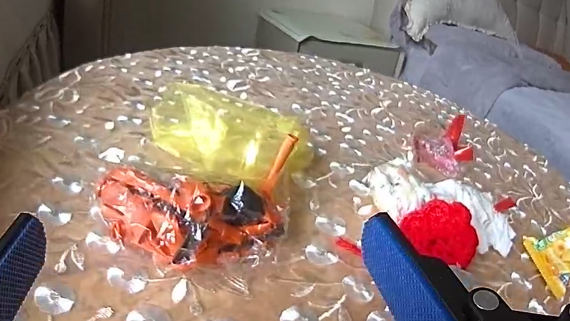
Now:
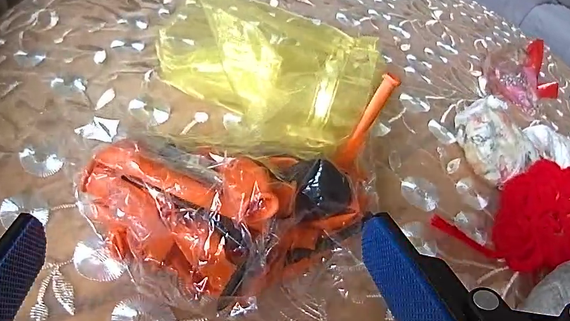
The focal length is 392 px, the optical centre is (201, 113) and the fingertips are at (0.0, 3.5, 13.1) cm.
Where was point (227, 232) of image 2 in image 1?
[180, 214]
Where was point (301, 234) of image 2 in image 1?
[228, 229]
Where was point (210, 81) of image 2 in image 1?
[182, 142]
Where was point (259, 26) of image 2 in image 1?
[217, 109]
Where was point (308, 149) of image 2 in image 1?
[237, 181]
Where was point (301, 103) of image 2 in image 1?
[237, 155]
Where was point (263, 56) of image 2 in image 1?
[216, 126]
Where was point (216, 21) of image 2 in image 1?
[188, 104]
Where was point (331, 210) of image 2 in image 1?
[250, 216]
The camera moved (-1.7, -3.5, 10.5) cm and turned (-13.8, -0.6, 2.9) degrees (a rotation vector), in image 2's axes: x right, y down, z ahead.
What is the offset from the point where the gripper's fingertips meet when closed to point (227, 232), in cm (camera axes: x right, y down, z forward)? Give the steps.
Match in image 1: (180, 214)
Lens distortion: small
Without the rotation = (180, 214) rotated by (13.8, 0.6, -2.9) degrees = (187, 118)
Shift in y = 118 − 232 = -114 px
Pixels from centre = 118 − 113 = 5 px
Depth = (focal length × move down − pixels from centre × move ahead) ÷ shift = (392 × (-3.5) − 5 × 10.5) ÷ (-114) = (-1372 − 52.5) ÷ (-114) = -1424.5 ÷ (-114) = 12.5 cm
Right of the camera = (x − centre x) × depth ÷ focal length = (227 − 201) × 12.5 ÷ 392 = 0.8 cm
Down from the camera = (y − centre y) × depth ÷ focal length = (232 − 113) × 12.5 ÷ 392 = 3.8 cm
From the fingertips = (right, down, depth) − fingertips = (0.8, 3.8, 12.5) − (0.0, 3.5, 13.1) = (0.8, 0.3, -0.6) cm
Would closing now pinch that exact spot? yes
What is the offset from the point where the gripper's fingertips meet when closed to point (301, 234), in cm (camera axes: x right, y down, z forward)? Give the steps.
Match in image 1: (228, 229)
Lens distortion: small
Without the rotation = (228, 229) rotated by (13.8, 0.6, -2.9) degrees = (234, 130)
Shift in y = 130 − 234 = -104 px
Pixels from centre = 130 − 113 = 17 px
Depth = (focal length × move down − pixels from centre × move ahead) ÷ shift = (392 × (-3.5) − 17 × 10.5) ÷ (-104) = (-1372 − 178.5) ÷ (-104) = -1550.5 ÷ (-104) = 14.9 cm
Right of the camera ≈ 4.1 cm
Down from the camera ≈ 4.9 cm
From the fingertips = (right, down, depth) − fingertips = (4.1, 4.9, 14.9) − (0.0, 3.5, 13.1) = (4.1, 1.4, 1.8) cm
Would closing now pinch that exact spot? maybe
